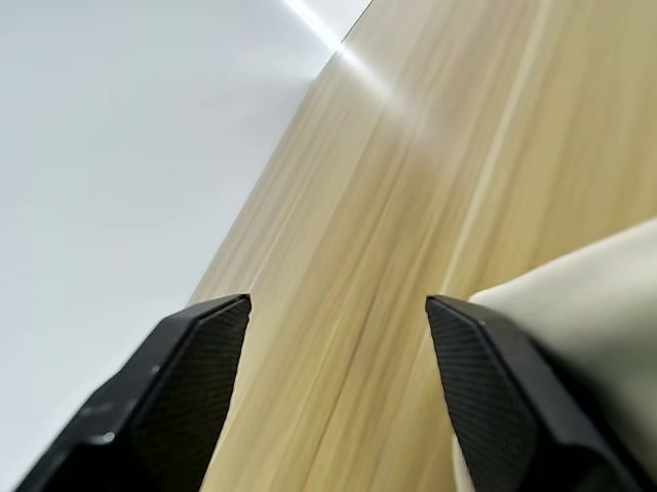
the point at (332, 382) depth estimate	173 millimetres
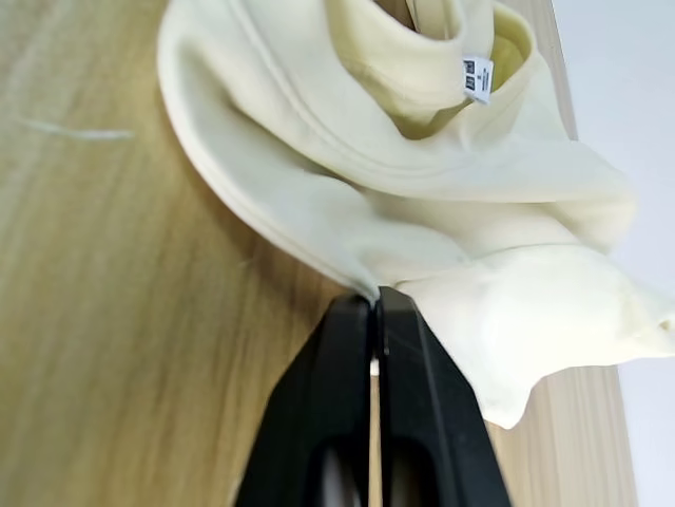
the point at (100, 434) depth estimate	78 millimetres
